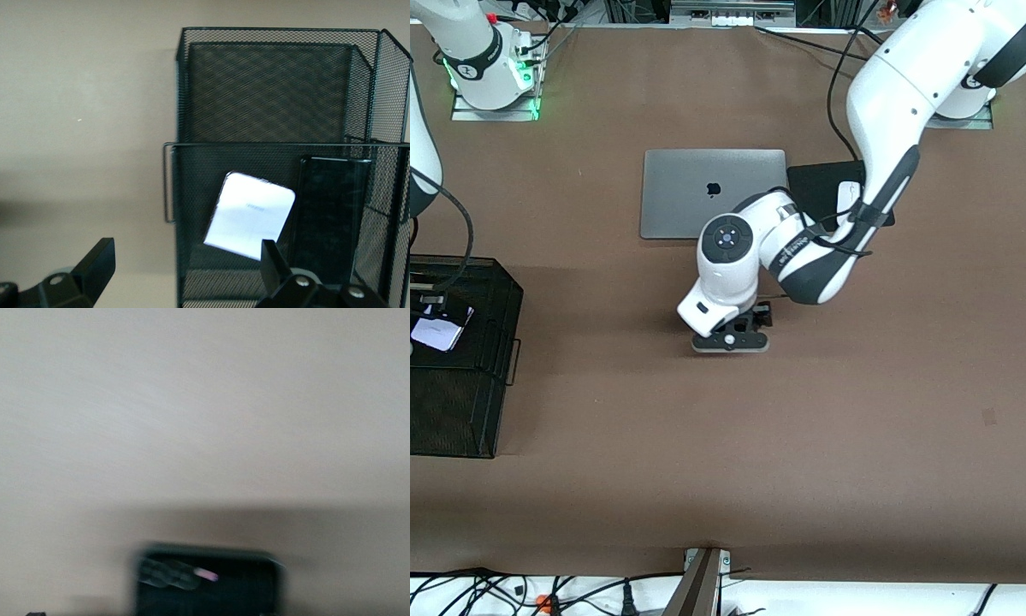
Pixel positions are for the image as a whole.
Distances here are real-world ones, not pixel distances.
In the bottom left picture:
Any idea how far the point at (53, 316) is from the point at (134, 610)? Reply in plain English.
The real-world distance between the point at (53, 316) and the point at (134, 610) is approximately 148 millimetres.
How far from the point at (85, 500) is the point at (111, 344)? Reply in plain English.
distance from the point at (111, 344) to the point at (85, 500) is roughly 77 millimetres
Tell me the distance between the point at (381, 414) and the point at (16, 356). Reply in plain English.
The estimated distance from the point at (16, 356) to the point at (381, 414) is 178 millimetres.
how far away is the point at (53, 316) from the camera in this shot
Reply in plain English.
The camera sees the point at (53, 316) at a depth of 173 millimetres.
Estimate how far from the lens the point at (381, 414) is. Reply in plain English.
In this image, the depth of the point at (381, 414) is roughly 177 millimetres.
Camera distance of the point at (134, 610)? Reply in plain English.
The distance from the camera to the point at (134, 610) is 166 millimetres.
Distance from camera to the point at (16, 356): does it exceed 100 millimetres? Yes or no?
yes
